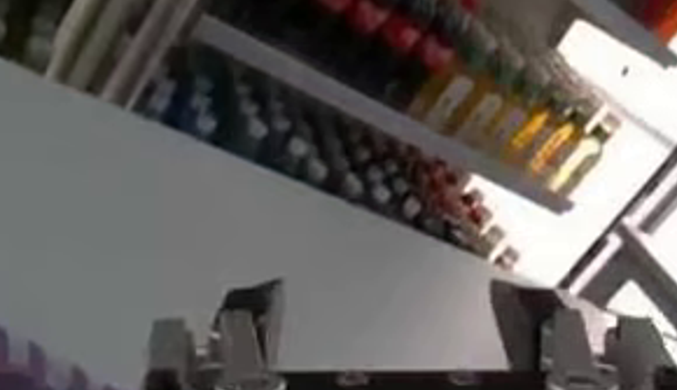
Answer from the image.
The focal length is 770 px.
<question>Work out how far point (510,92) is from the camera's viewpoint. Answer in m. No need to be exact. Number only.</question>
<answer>1.35</answer>
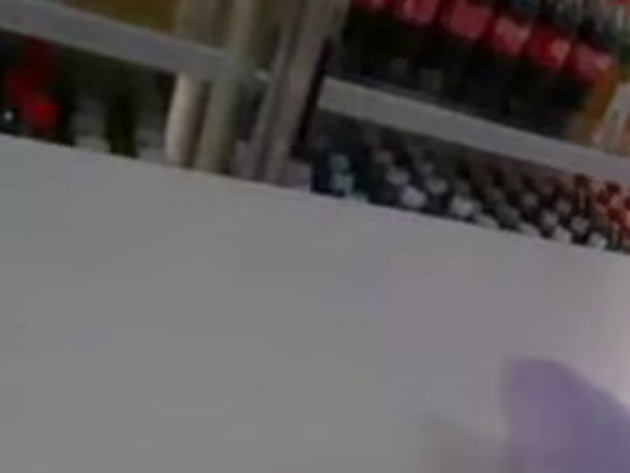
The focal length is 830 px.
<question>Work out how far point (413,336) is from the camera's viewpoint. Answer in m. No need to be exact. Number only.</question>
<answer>0.41</answer>
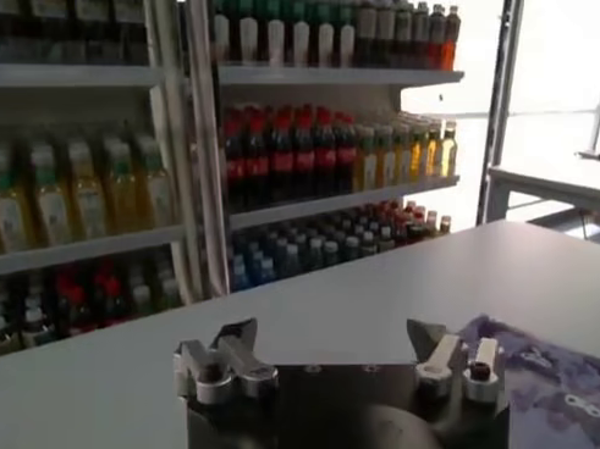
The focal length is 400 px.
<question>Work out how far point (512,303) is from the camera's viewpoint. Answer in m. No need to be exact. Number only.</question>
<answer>0.50</answer>
